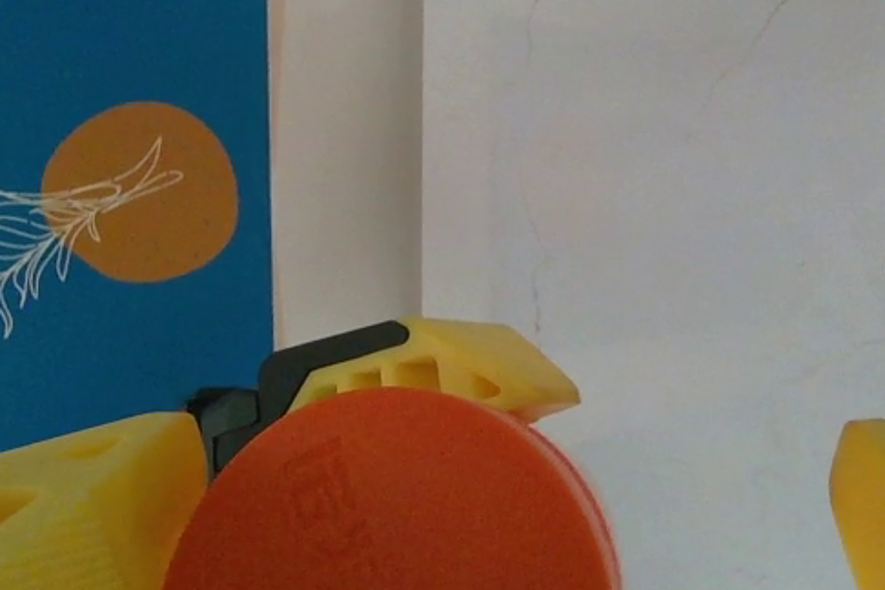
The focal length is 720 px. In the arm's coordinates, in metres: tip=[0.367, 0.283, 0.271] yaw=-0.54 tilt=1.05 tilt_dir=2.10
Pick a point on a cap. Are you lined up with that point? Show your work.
Cap: at (385, 514)
Spot straight below the gripper: (518, 450)
Error right in the picture ≈ 0.006 m, ignoring height (the point only appears left of the landing spot because of the viewpoint)
Error up in the picture ≈ 0.000 m
Picture right, in the arm's axes = (cos(yaw), sin(yaw)) = (cos(-0.54), sin(-0.54)) = (0.858, -0.514)
Picture up, in the arm's axes = (-sin(yaw), cos(yaw)) = (0.514, 0.858)
Move = error right × picture right + error up × picture up = 0.006 × (0.858, -0.514) + 0.000 × (0.514, 0.858) = (0.005, -0.003) m
Target = tip + move = (0.367, 0.283) + (0.005, -0.003) = (0.372, 0.280) m
Distance to move = √(0.005² + (-0.003)²) = 0.006 m
Lined up (within 0.02 m)? 0.006 < 0.02, so yes
